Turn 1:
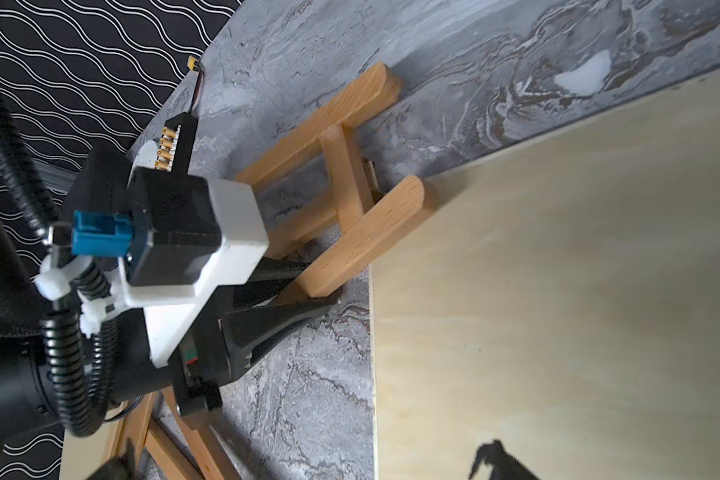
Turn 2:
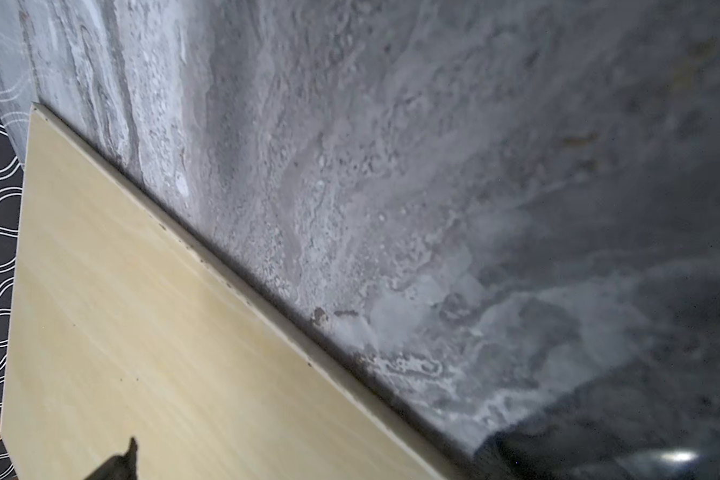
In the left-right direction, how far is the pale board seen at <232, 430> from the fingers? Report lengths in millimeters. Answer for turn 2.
Estimate: 36 millimetres left.
